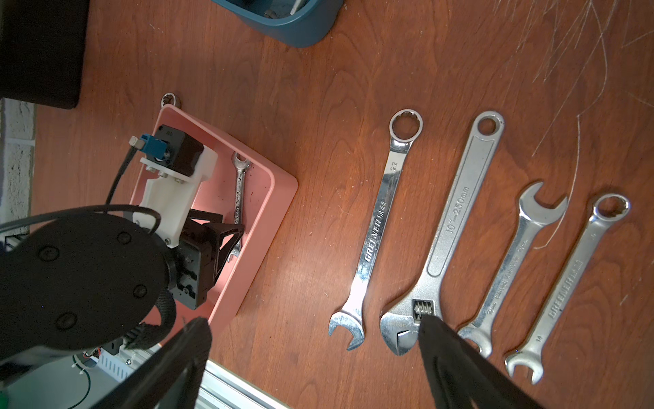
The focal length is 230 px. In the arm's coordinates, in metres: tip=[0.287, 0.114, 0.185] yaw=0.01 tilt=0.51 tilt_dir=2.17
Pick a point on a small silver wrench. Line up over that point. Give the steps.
Small silver wrench: at (239, 191)
Where the gripper would land: (366, 245)
Error right in the picture: about -0.168 m
Error up in the picture: about 0.056 m
Picture right, in the arm's axes = (cos(yaw), sin(yaw)) = (cos(0.01), sin(0.01)) = (1.000, 0.010)
Picture up, in the arm's axes = (-sin(yaw), cos(yaw)) = (-0.010, 1.000)
Move = error right * picture right + error up * picture up = -0.168 * (1.000, 0.010) + 0.056 * (-0.010, 1.000) = (-0.169, 0.054) m
Target = tip + move = (0.287, 0.114) + (-0.169, 0.054) = (0.118, 0.168) m
Distance to move = sqrt((-0.169)^2 + 0.054^2) = 0.177 m
Lined up before the move (within 0.02 m)? 0.177 >= 0.02, so no
